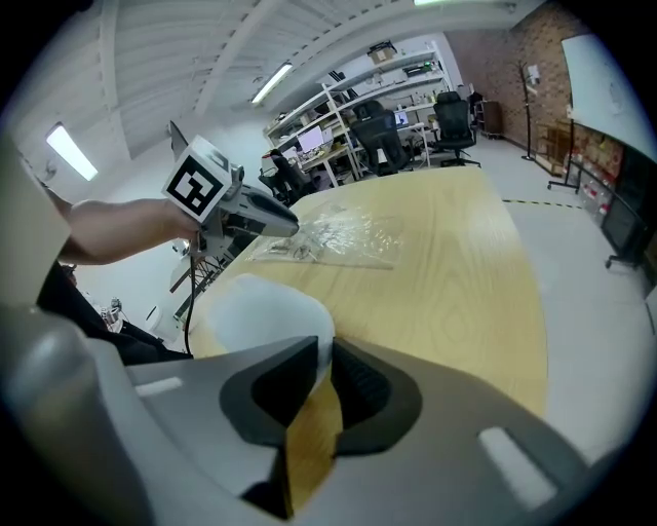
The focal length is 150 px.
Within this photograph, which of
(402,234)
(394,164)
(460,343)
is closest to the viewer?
(460,343)

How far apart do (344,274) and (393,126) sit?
1.78m

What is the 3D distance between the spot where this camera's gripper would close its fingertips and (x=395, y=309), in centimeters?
7.6

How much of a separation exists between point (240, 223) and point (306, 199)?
1.406 feet

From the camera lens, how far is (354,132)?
1403 millimetres

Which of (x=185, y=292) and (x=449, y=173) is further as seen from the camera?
(x=185, y=292)

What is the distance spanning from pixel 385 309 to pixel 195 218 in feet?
0.75

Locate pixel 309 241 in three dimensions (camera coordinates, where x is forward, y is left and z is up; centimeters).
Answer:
(30.7, 3.6, 3.6)

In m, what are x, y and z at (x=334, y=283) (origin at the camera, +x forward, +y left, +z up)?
(0.195, -0.009, -0.029)

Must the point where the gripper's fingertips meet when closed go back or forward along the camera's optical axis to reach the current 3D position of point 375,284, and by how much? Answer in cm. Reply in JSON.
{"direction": "forward", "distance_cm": 5.9}

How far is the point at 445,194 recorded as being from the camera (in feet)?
0.74

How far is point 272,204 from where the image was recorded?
247mm

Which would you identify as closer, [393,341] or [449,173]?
[393,341]

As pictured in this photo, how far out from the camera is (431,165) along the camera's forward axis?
81.90 inches

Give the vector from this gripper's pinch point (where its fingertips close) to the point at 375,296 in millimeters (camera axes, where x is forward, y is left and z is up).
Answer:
(48, -57, 15)

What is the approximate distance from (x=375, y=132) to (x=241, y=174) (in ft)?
5.74

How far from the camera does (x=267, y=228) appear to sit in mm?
215

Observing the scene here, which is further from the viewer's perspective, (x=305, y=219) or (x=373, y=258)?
(x=305, y=219)

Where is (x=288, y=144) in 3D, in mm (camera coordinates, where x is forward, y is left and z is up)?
(3233, 940, 2834)

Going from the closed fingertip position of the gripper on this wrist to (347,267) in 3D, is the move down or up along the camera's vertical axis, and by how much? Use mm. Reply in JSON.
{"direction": "up", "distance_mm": 43}

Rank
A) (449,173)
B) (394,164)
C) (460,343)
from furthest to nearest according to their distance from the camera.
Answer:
(394,164) → (449,173) → (460,343)

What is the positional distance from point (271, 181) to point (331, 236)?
10.624 feet

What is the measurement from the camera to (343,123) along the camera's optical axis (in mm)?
2324

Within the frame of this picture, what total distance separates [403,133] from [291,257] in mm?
2715

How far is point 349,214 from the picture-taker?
32.1cm

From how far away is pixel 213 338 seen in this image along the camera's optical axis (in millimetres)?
210

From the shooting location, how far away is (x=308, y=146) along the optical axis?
8.642ft
